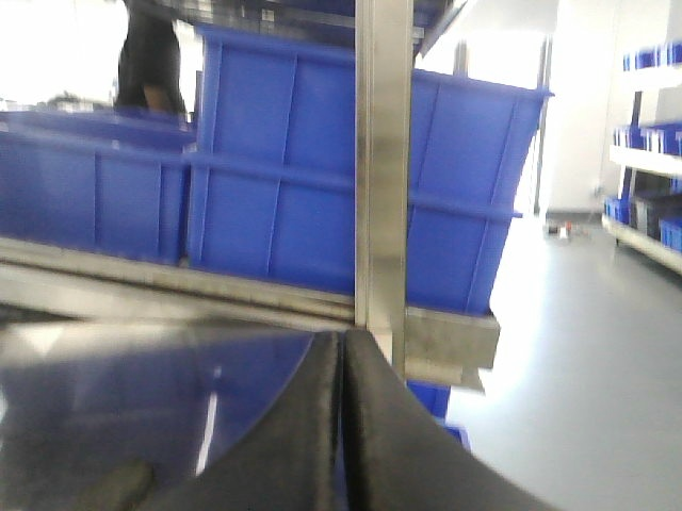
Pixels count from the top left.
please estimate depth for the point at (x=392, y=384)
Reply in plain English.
9.3 cm, roughly.
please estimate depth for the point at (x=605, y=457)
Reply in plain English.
179.2 cm, roughly.
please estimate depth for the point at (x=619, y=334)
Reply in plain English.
274.3 cm, roughly.
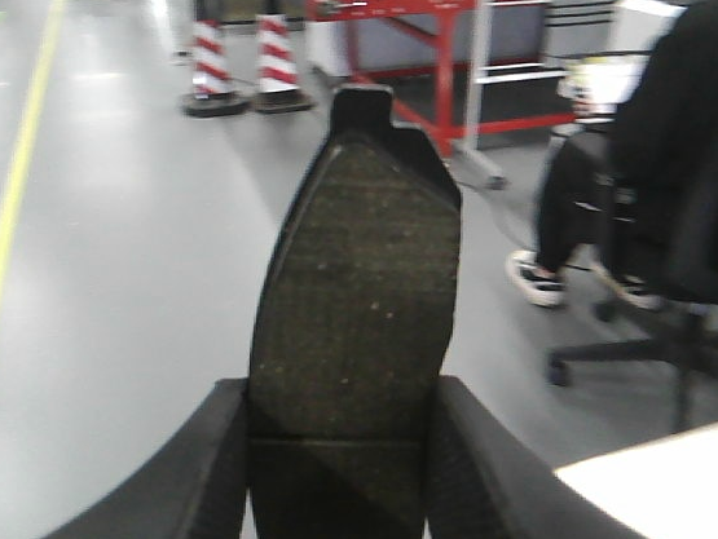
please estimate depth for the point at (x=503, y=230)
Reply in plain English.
242.8 cm, roughly.
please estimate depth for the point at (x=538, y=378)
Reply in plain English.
170.5 cm, roughly.
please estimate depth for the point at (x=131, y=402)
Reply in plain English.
162.4 cm, roughly.
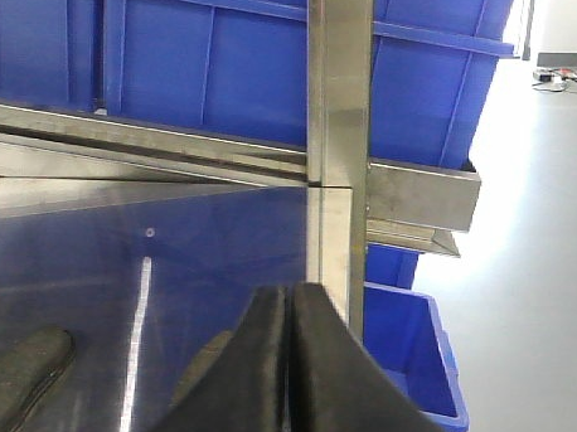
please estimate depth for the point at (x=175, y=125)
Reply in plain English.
74.9 cm, roughly.
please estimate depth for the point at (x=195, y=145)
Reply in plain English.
70.6 cm, roughly.
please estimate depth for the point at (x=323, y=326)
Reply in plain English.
10.1 cm, roughly.
